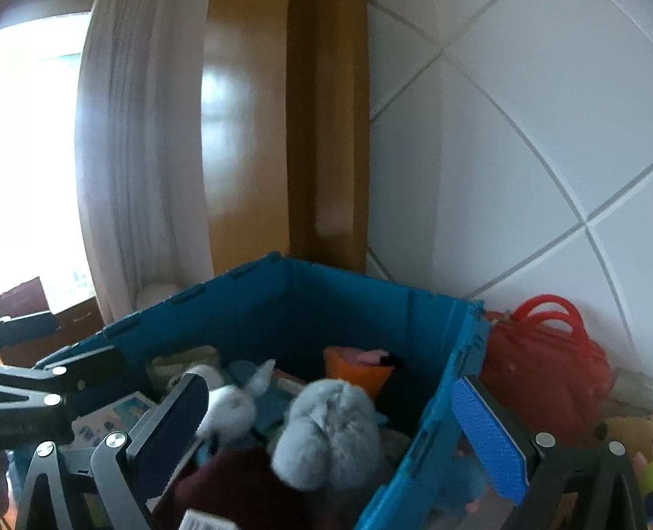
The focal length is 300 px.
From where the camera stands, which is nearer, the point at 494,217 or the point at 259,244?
the point at 494,217

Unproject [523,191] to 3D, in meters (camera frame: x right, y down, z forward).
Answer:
(0.353, -0.140, 0.438)

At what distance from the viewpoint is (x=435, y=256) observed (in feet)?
1.899

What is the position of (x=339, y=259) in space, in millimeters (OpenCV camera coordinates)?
(27, -10, 599)

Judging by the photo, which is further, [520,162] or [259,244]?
[259,244]

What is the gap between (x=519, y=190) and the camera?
44.2 centimetres

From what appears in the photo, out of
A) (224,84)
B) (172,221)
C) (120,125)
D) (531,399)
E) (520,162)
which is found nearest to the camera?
(531,399)

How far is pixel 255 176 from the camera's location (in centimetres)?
59.0

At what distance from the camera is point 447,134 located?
0.491 m

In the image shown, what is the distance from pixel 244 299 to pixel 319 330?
17.0 centimetres

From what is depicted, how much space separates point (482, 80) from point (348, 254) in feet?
1.448

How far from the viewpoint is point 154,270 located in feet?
3.689

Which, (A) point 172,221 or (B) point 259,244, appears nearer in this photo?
(B) point 259,244

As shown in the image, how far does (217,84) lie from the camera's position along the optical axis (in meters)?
0.578

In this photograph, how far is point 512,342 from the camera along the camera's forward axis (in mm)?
408

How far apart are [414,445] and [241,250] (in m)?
0.594

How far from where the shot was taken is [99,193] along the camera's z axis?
0.792 m

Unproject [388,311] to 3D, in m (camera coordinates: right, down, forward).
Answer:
(0.104, 0.079, 0.488)

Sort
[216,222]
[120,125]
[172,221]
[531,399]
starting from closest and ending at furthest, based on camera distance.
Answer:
1. [531,399]
2. [216,222]
3. [120,125]
4. [172,221]

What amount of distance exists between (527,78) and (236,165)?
2.045 ft

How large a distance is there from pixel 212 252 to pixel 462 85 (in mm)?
717

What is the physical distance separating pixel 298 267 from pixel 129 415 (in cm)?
41.5

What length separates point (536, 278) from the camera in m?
0.461
